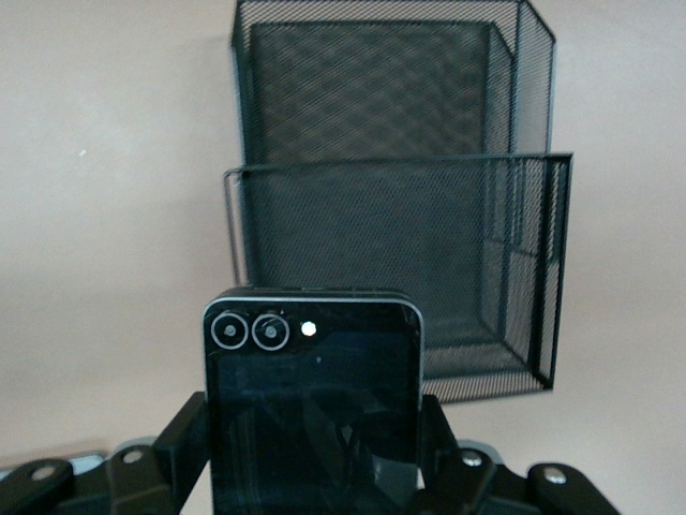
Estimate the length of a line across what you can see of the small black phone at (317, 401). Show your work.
True size ≈ 7.4 cm
Edge pixels: (208, 401), (420, 401)
Apparent size = 420 - 208 = 212 px
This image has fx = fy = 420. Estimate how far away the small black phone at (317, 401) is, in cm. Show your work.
Depth = focal length × true size / apparent size = 420 × 7.4 / 212 = 14.7 cm
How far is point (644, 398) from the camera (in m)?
0.548
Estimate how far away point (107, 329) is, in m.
0.454
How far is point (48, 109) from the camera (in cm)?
39.8
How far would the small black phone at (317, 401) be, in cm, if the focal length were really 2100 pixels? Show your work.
Depth = focal length × true size / apparent size = 2100 × 7.4 / 212 = 73.3 cm
